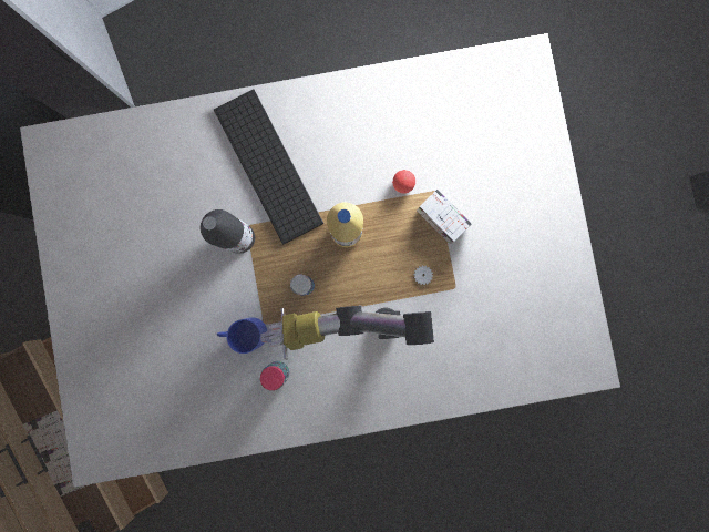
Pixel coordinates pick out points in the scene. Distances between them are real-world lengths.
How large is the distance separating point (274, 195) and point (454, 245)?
1.727 feet

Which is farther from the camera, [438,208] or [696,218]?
[696,218]

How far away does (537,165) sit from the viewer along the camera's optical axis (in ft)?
4.994

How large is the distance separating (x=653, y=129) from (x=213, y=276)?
1827 mm

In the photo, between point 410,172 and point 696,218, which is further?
point 696,218

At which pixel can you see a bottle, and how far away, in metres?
[227, 232], 1.255 metres

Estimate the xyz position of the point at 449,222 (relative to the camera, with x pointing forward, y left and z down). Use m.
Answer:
(1.443, -0.255, -0.118)

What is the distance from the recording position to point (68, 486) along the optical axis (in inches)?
77.43

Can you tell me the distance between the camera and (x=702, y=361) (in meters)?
2.113

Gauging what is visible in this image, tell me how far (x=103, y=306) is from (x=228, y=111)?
25.67 inches

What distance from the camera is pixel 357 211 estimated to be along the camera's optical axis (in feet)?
4.154

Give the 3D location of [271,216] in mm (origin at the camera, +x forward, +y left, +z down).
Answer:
(1501, 231, -138)

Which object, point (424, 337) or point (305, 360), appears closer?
point (424, 337)

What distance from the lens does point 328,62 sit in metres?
2.183

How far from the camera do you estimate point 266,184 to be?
150.3 centimetres

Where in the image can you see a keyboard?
(268,166)

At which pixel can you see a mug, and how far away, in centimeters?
(245,335), 149.4 centimeters

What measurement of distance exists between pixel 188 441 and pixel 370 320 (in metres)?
0.691

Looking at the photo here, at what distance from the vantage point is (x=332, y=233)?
1276mm

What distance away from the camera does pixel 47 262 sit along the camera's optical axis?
1511 millimetres
